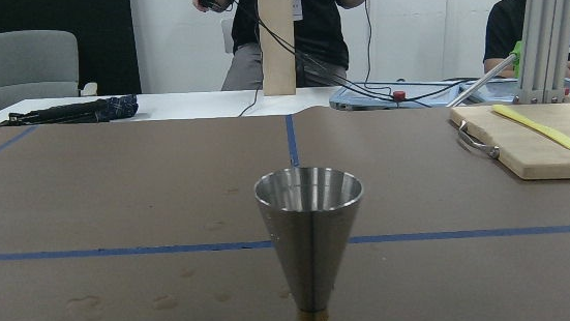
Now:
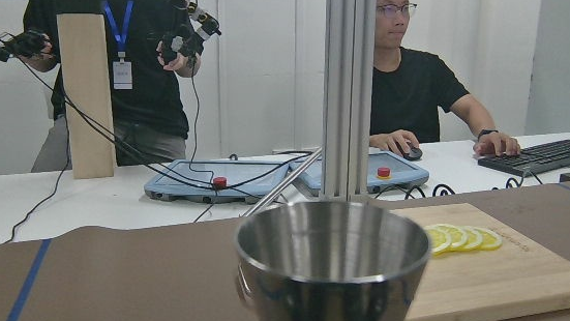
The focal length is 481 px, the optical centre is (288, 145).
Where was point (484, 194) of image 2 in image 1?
out of view
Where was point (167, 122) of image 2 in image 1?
[331, 53]
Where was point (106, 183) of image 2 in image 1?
[292, 99]
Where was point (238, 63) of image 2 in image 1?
[388, 3]
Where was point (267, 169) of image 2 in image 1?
[439, 88]
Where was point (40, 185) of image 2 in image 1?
[238, 99]
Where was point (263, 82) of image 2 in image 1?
[412, 22]
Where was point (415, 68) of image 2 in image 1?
out of view
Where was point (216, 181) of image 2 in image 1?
[396, 94]
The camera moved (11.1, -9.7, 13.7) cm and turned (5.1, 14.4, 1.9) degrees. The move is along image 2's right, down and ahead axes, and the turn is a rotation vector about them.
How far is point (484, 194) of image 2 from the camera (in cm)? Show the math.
In image 1: out of view, so can't triangulate
Depth ~ 77.6 cm
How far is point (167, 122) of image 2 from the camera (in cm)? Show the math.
In image 1: (331, 53)
Lens distortion: small
Without the rotation = (331, 53) rotated by (-5.1, -14.4, -1.9) degrees = (207, 97)
Disparity in x = 207 - 167 = 40 px
Pixels from centre = 207 - 288 = -81 px
Depth = (focal length * move right - pixels from centre * move ahead) / disparity = (481 * 11.1 - (-81) * 13.7) / 40 = (5339.1 - (-1109.7)) / 40 = 6448.8 / 40 = 161.2 cm
